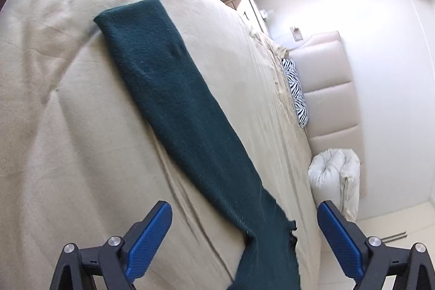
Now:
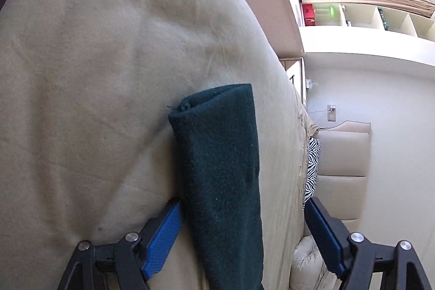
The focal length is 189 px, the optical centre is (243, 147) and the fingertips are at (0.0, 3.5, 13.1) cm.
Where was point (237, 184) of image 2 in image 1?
[161, 54]
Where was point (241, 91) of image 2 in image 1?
[147, 1]
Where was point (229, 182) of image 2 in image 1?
[151, 52]
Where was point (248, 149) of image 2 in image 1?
[165, 32]
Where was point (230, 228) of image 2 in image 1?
[164, 87]
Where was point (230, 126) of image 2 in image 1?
[142, 20]
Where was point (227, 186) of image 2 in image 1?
[151, 55]
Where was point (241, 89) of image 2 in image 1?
[147, 0]
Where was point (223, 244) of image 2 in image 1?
[162, 100]
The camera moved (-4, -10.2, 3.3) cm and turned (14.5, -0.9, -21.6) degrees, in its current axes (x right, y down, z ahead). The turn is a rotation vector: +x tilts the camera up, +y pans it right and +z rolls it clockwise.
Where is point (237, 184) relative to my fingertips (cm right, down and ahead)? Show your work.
In image 1: (161, 54)
Lens distortion: too large to triangulate
Depth by eye ~ 15.5 cm
Right of the camera = (x - centre x) * depth / focal length = (237 - 243) * 15.5 / 189 = -0.5 cm
Down from the camera = (y - centre y) * depth / focal length = (184 - 147) * 15.5 / 189 = 3.0 cm
From the fingertips = (right, down, depth) - fingertips = (-0.5, 3.0, 15.5) - (0.0, 3.5, 13.1) = (-0.5, -0.5, 2.4) cm
Is that point where the fingertips would close? no
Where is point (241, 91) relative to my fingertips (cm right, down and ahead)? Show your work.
In image 1: (147, 1)
Lens distortion: too large to triangulate
Depth by eye ~ 15.3 cm
Right of the camera = (x - centre x) * depth / focal length = (241 - 243) * 15.3 / 189 = -0.2 cm
Down from the camera = (y - centre y) * depth / focal length = (91 - 147) * 15.3 / 189 = -4.5 cm
From the fingertips = (right, down, depth) - fingertips = (-0.2, -4.5, 15.3) - (0.0, 3.5, 13.1) = (-0.2, -8.0, 2.2) cm
Is that point where the fingertips would close? no
